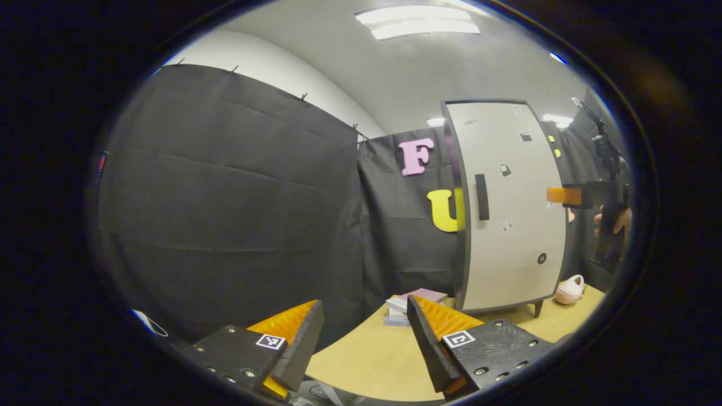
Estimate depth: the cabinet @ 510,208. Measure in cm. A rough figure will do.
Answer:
41 cm.
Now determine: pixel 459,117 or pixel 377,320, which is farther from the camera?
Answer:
Pixel 377,320.
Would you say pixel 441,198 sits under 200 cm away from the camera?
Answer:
Yes.
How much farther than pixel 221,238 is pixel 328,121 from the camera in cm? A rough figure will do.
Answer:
70 cm.
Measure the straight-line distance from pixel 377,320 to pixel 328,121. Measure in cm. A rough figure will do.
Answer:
148 cm.
